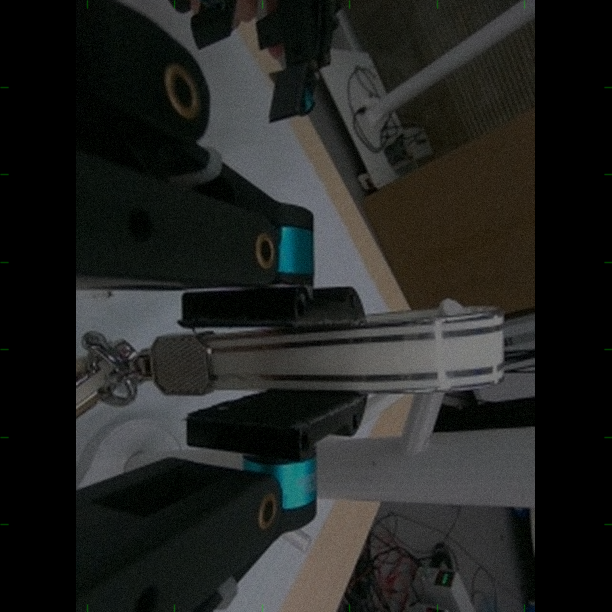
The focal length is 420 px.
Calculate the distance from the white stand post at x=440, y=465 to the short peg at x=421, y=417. 1.5 cm.
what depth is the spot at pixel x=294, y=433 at 8.0 cm.
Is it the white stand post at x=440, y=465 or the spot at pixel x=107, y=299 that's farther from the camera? The spot at pixel x=107, y=299.
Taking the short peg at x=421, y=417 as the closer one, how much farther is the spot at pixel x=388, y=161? 198.2 cm.
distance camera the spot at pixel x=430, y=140 221.8 cm.
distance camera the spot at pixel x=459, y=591 142.9 cm.
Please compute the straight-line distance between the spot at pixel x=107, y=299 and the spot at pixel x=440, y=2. 242.8 cm.
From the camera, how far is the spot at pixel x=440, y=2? 204.8 cm.
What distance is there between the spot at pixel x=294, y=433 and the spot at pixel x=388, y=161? 220.0 cm.
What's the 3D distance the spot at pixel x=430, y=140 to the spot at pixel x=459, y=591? 205.0 cm.
